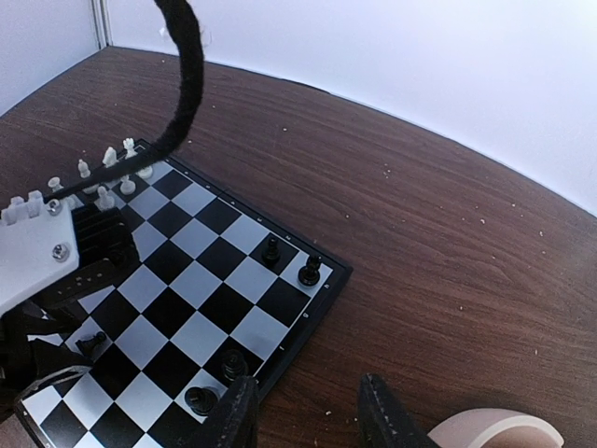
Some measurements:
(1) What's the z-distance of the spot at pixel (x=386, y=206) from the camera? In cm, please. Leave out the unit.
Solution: 34.3
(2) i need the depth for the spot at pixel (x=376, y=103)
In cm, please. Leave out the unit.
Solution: 49.8
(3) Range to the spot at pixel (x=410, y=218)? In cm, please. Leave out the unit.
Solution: 33.7
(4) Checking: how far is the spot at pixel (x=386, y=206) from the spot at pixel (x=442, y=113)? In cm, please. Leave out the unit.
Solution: 24.5
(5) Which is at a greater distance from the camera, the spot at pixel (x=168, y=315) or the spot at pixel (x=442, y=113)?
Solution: spot at pixel (x=442, y=113)
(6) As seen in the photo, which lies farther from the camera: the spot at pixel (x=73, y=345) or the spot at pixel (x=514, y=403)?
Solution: spot at pixel (x=514, y=403)
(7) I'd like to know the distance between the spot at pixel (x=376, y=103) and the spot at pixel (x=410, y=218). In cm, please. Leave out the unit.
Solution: 25.3
